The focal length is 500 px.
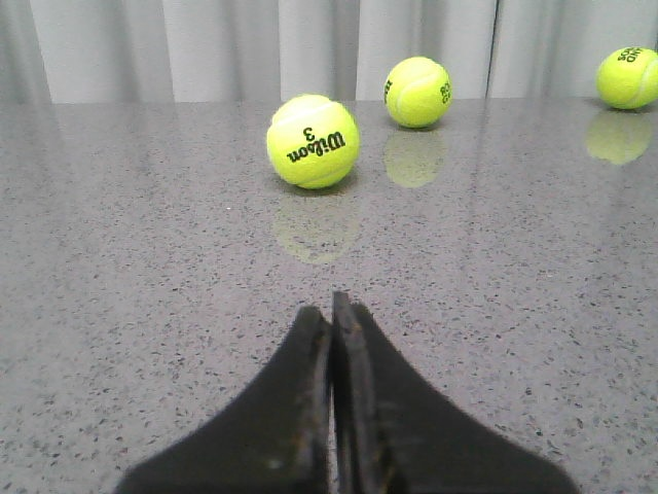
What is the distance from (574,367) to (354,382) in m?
0.159

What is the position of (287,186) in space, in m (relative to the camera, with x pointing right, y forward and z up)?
(-0.034, 0.401, 0.030)

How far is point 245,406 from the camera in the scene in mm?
75

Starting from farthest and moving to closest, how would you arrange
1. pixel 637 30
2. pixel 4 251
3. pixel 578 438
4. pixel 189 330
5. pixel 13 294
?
pixel 637 30
pixel 4 251
pixel 13 294
pixel 189 330
pixel 578 438

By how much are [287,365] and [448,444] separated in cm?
3.4

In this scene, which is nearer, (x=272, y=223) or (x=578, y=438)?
(x=578, y=438)

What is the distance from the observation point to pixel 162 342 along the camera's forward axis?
234mm

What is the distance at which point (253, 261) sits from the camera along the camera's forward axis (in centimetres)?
29.7

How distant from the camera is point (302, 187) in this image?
0.385 metres

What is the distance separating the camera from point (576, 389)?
200 millimetres

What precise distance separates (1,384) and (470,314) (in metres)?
0.209

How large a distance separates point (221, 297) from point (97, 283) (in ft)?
0.245

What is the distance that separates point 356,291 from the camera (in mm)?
266

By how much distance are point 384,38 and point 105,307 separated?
18.85 inches

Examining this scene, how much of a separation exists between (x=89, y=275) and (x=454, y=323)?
20.3 centimetres

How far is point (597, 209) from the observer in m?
0.344

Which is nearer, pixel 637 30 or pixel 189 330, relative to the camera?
pixel 189 330

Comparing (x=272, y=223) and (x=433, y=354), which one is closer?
(x=433, y=354)

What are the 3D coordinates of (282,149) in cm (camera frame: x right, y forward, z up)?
(-3.4, 36.4, 5.4)

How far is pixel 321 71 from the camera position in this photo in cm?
63.7

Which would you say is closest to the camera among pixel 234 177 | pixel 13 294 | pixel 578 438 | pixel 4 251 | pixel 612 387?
pixel 578 438

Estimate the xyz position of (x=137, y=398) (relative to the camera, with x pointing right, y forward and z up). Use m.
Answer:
(-0.077, 0.203, -0.070)

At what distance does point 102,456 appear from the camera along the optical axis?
17.9 centimetres
